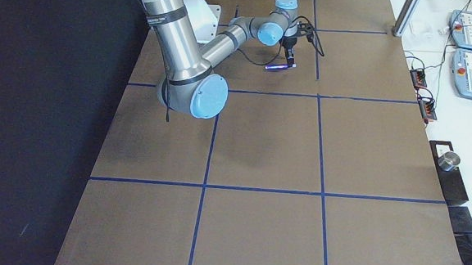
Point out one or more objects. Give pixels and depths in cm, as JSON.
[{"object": "metal cup", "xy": [449, 160], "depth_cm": 109.1}]
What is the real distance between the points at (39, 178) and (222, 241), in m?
0.593
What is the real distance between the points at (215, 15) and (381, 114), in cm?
88.7
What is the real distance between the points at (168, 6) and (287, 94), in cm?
68.2
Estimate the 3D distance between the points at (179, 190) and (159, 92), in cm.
37.6
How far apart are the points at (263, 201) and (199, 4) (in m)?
0.905
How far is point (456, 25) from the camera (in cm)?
158.6
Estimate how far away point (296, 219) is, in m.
0.957
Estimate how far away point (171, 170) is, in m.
1.054
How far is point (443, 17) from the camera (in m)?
1.690
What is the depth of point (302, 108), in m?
1.203
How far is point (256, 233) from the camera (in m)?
0.935
